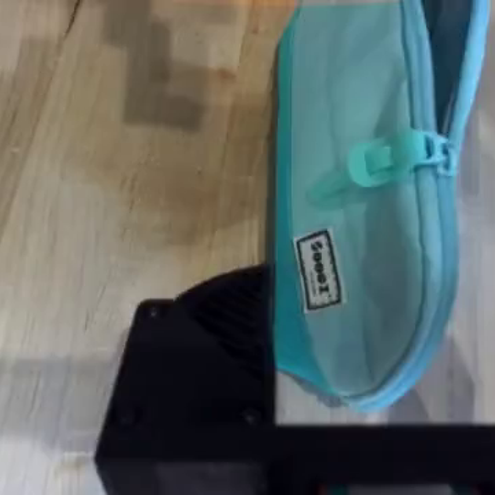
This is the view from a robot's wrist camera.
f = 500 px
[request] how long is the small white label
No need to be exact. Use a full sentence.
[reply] At full length, the small white label measures close to 32 mm.
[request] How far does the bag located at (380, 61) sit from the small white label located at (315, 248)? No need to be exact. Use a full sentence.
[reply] The distance separating the small white label located at (315, 248) and the bag located at (380, 61) is roughly 79 mm.
